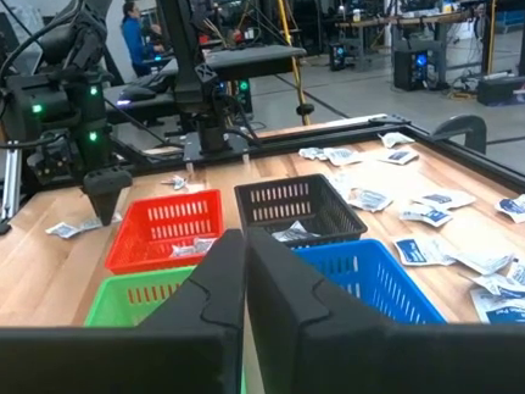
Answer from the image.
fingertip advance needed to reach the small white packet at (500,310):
15.9 centimeters
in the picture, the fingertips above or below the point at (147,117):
below
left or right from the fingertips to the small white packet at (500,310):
right
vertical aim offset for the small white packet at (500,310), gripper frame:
down by 15.4 centimeters
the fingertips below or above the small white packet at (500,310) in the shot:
above
